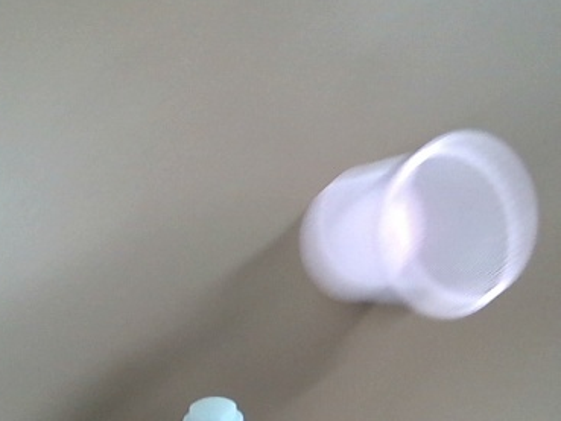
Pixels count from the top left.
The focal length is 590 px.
Prompt: Tell me how far into the scene pixel (129, 374) sits, measured from the camera. Answer in centimetres.
Response: 32.9 centimeters

Prompt: does the camera sit more than 20 centimeters from pixel (414, 84)
Response: yes

Prompt: Report the depth value at pixel (53, 365). Answer in centimetres.
Response: 31.2 centimeters

Prompt: Depth comparison between pixel (510, 295) and pixel (417, 263): which is farther?
Response: pixel (510, 295)

Prompt: Camera-to-pixel (131, 37) range? Answer in centimetres.
Response: 34.7 centimeters

Prompt: Camera-to-pixel (29, 351) range? Answer in centimetres.
Response: 30.7 centimeters

Prompt: Pixel (29, 351) and pixel (53, 365): distance? Answer in centimetres.
Response: 1.5 centimeters

